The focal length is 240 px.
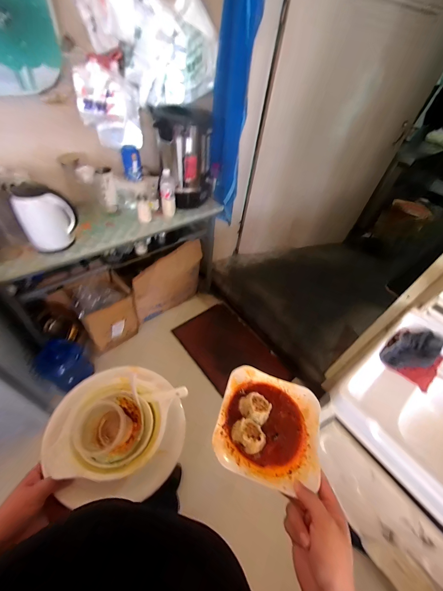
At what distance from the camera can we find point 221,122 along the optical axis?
45.60 inches

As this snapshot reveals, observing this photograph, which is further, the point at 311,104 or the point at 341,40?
the point at 311,104

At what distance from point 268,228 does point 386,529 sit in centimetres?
180.9

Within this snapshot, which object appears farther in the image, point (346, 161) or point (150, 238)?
point (346, 161)

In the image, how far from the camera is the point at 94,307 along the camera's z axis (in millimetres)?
1329

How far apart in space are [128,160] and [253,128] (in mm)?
748

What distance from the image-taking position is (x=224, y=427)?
0.39m

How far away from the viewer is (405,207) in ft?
7.17

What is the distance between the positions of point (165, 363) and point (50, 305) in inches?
33.78

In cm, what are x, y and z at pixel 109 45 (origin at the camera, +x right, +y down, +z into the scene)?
(-46.5, -103.6, 99.0)

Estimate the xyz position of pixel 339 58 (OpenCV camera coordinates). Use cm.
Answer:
(63.5, -127.8, 128.8)

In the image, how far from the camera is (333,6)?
1.11 meters

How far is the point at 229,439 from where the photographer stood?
37.7cm

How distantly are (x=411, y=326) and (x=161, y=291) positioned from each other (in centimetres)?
142.4

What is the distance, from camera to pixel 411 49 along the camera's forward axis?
1310mm

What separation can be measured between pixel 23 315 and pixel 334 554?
1.49 m

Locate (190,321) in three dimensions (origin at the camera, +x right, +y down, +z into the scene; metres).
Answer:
(-0.256, 0.213, 1.957)

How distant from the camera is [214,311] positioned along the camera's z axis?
200.5 centimetres

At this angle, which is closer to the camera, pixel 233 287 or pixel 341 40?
pixel 341 40

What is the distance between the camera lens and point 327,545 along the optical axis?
27.8cm

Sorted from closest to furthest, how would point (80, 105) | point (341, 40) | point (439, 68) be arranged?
1. point (80, 105)
2. point (341, 40)
3. point (439, 68)

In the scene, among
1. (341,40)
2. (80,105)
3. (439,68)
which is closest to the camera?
(80,105)

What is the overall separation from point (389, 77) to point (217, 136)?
44.53 inches
